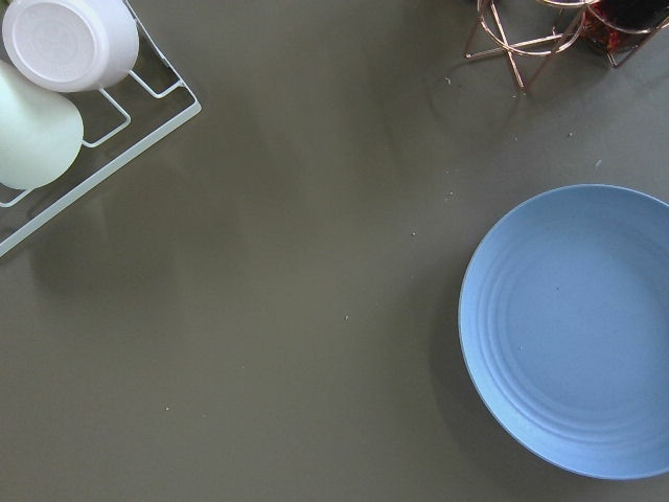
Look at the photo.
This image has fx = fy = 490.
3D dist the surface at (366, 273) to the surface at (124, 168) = 23.3 cm
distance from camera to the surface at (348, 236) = 41.7 cm
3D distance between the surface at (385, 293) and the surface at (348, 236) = 5.7 cm
